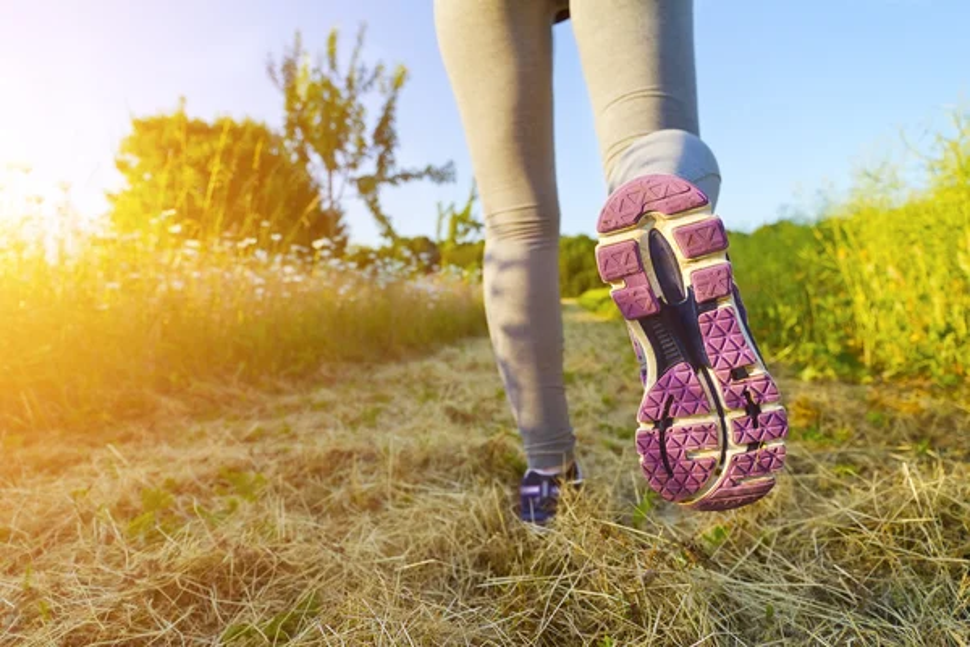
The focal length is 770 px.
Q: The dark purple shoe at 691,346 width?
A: 8.3cm.
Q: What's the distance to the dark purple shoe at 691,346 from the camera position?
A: 58.2cm.
